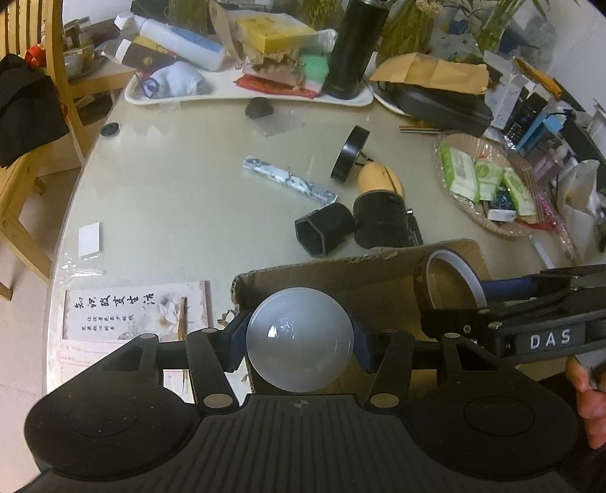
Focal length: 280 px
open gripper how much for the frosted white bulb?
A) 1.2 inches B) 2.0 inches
B

